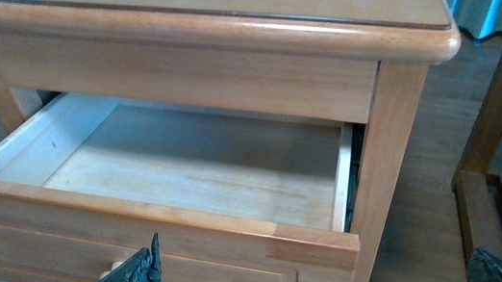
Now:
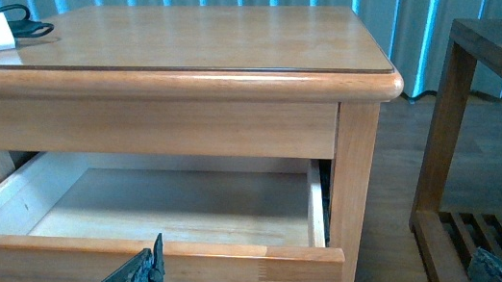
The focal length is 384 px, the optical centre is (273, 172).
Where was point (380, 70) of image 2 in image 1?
[433, 26]
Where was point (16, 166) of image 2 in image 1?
[43, 103]
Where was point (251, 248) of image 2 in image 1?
[259, 225]
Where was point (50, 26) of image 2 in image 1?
out of view
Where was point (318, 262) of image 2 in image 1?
[330, 248]
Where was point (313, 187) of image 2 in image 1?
[343, 151]
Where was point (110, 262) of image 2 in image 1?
[116, 221]
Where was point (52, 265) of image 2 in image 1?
[62, 218]
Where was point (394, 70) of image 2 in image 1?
[452, 24]
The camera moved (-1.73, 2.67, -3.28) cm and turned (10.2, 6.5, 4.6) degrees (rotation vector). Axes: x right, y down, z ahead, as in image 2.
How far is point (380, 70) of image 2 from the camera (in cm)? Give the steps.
In image 1: (433, 26)
Lens distortion: small
With the camera's turn undone = (433, 26) rotated by (-10.2, -6.5, -4.6) degrees = (369, 94)
Disparity in y = 94 - 70 = 24 px
Pixels from centre = 94 - 172 = -78 px
Depth = (focal length * move down - pixels from centre * move ahead) / disparity = (384 * 2.67 - (-78) * (-3.28)) / 24 = (1025.28 - 255.84) / 24 = 769.44 / 24 = 32.1 cm
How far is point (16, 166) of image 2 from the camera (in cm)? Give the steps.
In image 1: (43, 103)
Lens distortion: small
With the camera's turn undone = (43, 103) rotated by (-10.2, -6.5, -4.6) degrees = (-20, 191)
Disparity in x = -20 - 16 = -36 px
Pixels from centre = -20 - 273 = -293 px
Depth = (focal length * move right - pixels from centre * move ahead) / disparity = (384 * (-1.73) - (-293) * (-3.28)) / (-36) = (-664.32 - 961.04) / (-36) = -1625.36 / (-36) = 45.1 cm
